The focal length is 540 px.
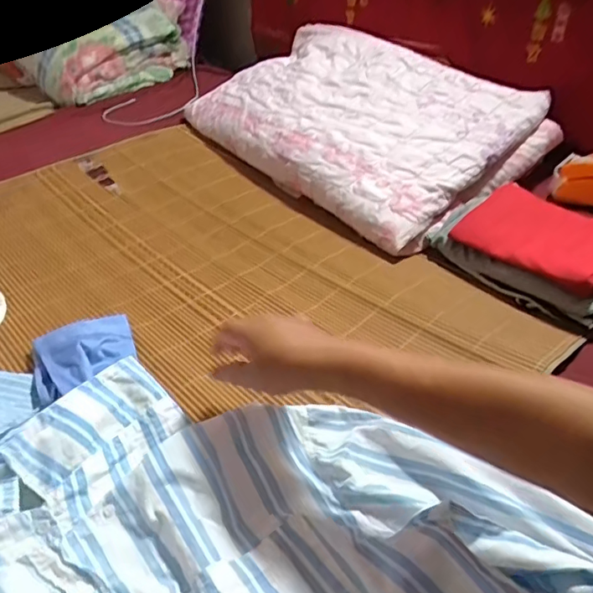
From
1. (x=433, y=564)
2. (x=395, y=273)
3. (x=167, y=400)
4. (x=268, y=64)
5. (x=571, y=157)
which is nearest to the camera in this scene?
(x=433, y=564)

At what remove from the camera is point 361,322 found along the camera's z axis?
713mm

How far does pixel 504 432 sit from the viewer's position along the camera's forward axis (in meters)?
0.366

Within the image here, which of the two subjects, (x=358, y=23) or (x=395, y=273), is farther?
(x=358, y=23)

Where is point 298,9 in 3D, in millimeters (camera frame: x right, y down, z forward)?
(5, -707, 1325)

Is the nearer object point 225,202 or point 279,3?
point 225,202

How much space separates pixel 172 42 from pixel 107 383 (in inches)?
48.28

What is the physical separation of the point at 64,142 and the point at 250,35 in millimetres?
611

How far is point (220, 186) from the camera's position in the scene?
3.377 feet

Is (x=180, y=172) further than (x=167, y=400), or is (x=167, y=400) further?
(x=180, y=172)

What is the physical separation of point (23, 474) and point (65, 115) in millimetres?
1074

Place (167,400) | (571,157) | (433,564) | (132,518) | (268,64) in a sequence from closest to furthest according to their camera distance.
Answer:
(433,564) < (132,518) < (167,400) < (571,157) < (268,64)

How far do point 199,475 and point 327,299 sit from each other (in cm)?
34.0

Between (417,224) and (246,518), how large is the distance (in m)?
0.530

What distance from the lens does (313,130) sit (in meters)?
0.984

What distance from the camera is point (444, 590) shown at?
39.3cm

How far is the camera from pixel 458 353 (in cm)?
64.0

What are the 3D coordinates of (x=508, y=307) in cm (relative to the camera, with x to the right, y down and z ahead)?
(27.7, 1.5, 70.2)

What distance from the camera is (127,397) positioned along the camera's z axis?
545mm

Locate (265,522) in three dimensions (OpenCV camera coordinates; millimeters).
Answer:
(-27, 197, 469)

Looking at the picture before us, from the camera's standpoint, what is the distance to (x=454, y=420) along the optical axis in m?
0.387

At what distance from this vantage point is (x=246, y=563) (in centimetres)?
43.0

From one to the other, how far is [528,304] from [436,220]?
21.5 centimetres
